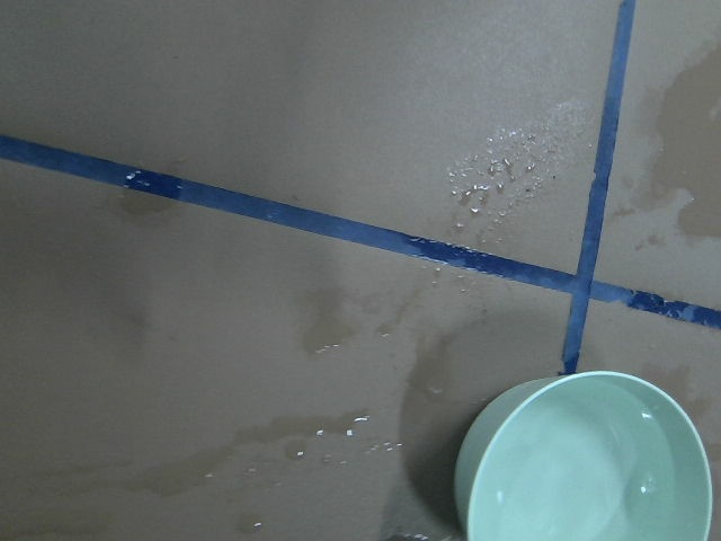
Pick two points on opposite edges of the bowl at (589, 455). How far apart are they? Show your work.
True span ≈ 11.1 cm
Opposite edges: (459, 456), (705, 456)
Span in the image = 705 - 459 = 246 px
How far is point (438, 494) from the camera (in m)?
0.259
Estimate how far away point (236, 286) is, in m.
0.243
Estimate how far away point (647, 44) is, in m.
0.291
